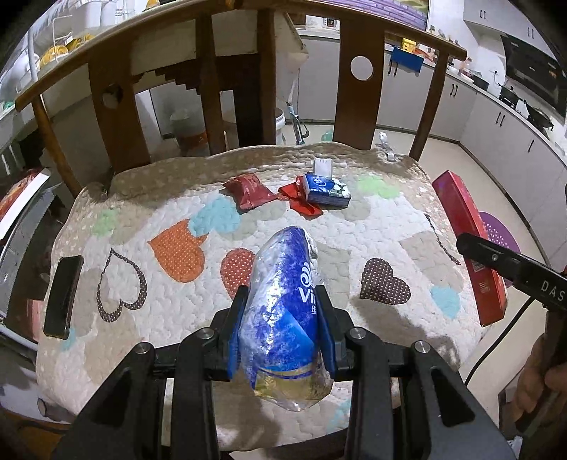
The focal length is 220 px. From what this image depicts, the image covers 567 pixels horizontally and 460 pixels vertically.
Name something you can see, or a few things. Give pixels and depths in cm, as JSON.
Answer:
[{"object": "cushion", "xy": [389, 220], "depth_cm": 34.0}, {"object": "blue tissue wrapper", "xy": [283, 318], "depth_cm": 8.2}, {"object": "red packets", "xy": [250, 193], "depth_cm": 34.8}]

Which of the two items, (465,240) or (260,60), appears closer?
(465,240)

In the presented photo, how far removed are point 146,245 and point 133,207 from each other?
0.13 meters

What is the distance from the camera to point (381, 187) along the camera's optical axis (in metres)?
0.40

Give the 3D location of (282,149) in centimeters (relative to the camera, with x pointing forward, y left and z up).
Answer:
(39.7, 0.0, 16.5)

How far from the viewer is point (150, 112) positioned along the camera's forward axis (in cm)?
119.7

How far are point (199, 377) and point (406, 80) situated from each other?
2039 millimetres

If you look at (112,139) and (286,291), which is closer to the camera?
(286,291)

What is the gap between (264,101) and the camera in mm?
319

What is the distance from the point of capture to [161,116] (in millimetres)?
1311

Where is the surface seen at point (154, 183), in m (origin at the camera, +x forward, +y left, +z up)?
(0.377, 0.258, 0.106)

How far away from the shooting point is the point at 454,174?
141 millimetres

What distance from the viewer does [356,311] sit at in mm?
241

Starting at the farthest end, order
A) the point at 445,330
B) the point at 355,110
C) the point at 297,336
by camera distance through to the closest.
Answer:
1. the point at 355,110
2. the point at 445,330
3. the point at 297,336

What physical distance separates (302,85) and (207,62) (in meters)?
1.37

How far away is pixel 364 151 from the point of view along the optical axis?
434 millimetres

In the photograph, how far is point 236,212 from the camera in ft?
1.13

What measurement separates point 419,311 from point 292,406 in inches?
9.22
